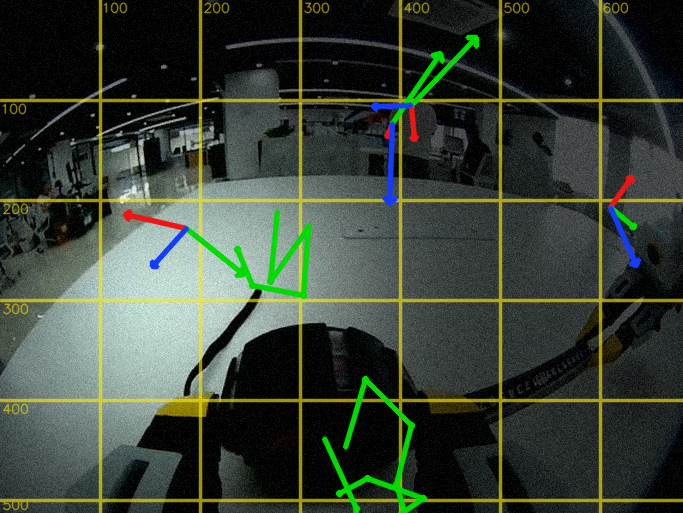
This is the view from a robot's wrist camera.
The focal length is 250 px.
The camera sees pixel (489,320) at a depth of 22.2 centimeters.
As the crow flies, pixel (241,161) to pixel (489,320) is 526.8 centimeters.
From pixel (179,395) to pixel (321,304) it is 15.4 centimeters.
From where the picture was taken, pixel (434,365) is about 17.7 centimeters away.
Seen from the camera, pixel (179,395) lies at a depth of 13.4 centimeters.
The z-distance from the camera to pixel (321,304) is 24.3 centimeters.
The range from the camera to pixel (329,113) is 544.2 centimeters.
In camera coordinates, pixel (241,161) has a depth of 460.2 centimeters.
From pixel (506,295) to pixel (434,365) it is 16.2 centimeters.
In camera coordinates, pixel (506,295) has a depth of 26.5 centimeters.
